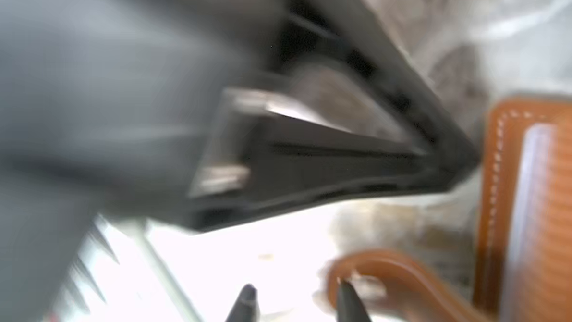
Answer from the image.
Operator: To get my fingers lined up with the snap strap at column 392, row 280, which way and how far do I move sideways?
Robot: 1.2 in right, roughly.
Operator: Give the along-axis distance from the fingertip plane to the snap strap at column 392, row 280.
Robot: 0.2 in forward.
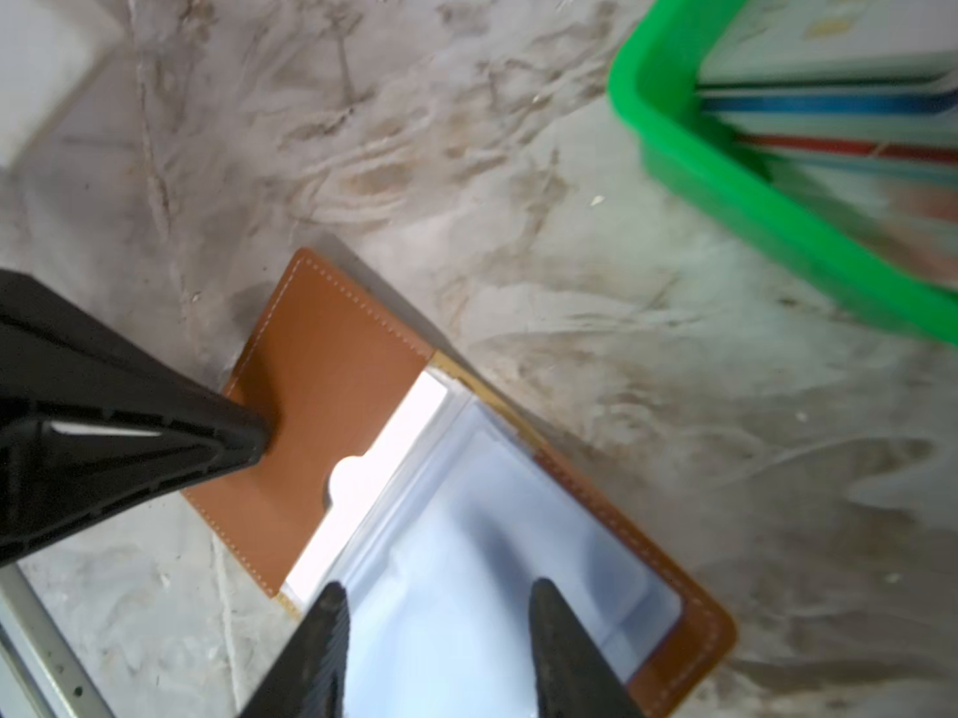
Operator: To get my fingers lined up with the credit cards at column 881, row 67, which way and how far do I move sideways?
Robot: 3.3 in right, roughly.
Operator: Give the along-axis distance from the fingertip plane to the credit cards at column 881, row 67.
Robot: 1.3 in forward.
